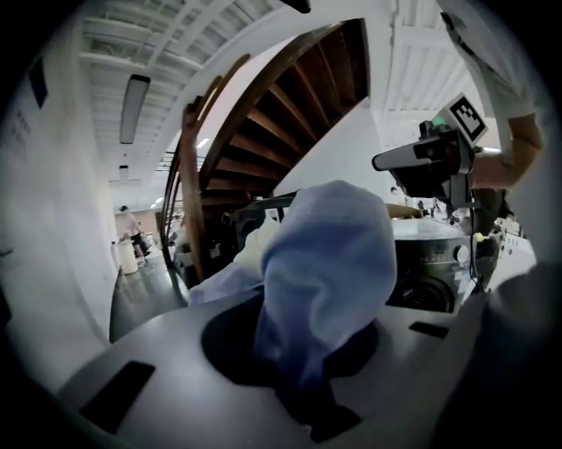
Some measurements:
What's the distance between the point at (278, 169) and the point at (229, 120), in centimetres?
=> Just about 119.6 centimetres.
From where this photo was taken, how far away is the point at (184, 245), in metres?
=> It's roughly 1.365 metres from the lens.
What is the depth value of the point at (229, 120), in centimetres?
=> The camera is 87.6 centimetres from the point at (229, 120).
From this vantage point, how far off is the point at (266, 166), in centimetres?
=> 175.3 centimetres.
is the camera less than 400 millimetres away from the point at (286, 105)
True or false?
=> False.
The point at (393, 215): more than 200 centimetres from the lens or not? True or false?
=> False.
